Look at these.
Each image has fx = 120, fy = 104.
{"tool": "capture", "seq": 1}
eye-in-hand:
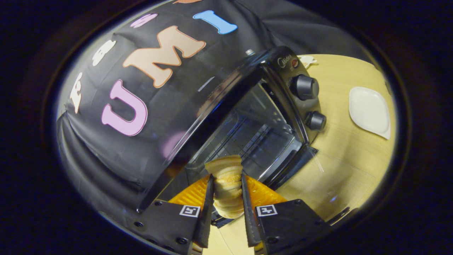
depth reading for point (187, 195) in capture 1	3.4 inches.
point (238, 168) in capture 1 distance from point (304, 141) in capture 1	5.4 inches.
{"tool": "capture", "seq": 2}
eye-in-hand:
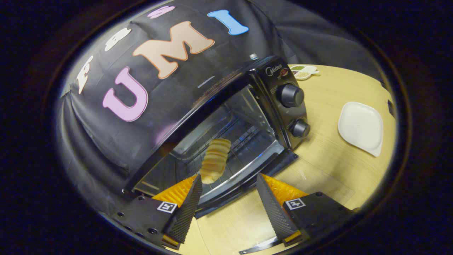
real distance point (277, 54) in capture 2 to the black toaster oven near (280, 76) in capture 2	30.0 inches.
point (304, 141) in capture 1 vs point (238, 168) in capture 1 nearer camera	Point (238, 168) in capture 1.
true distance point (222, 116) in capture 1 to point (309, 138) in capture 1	6.5 inches.
